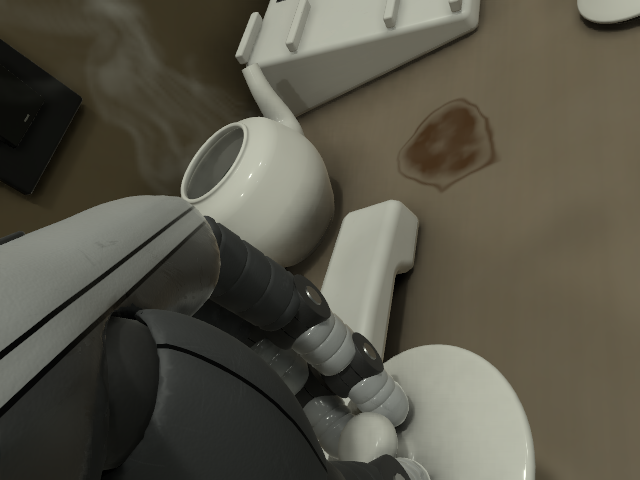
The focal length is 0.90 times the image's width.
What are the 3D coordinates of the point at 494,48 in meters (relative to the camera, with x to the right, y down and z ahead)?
(0.125, -0.137, 0.416)

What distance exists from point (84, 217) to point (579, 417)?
0.740 feet

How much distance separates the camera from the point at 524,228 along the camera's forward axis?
0.319m

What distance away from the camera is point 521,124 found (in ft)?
1.181

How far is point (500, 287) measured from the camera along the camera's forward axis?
1.016 ft

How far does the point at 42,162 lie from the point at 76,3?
14.3 centimetres

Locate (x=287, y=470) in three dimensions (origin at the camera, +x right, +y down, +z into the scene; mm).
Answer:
(-5, 37, 93)

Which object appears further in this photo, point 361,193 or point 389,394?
point 361,193

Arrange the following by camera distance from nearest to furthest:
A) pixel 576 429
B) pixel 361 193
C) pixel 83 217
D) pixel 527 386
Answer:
pixel 83 217 < pixel 576 429 < pixel 527 386 < pixel 361 193

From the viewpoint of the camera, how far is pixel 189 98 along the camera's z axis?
1.694ft

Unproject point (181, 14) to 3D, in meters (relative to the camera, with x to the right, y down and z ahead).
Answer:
(-0.127, -0.207, 0.531)

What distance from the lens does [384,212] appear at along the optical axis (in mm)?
355

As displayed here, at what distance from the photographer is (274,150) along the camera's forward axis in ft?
1.275

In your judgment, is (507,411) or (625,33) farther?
(625,33)

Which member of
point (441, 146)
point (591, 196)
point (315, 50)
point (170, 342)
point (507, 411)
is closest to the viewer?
point (170, 342)

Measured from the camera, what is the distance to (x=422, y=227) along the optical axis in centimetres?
37.2

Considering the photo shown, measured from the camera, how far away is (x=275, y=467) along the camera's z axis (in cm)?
9.1

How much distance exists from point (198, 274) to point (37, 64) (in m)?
0.375

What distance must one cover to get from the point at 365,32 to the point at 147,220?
39.8cm

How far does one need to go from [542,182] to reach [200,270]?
0.261 meters

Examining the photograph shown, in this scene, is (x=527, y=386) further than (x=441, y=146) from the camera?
No

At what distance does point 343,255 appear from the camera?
35.5 cm

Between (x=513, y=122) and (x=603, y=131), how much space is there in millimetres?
61
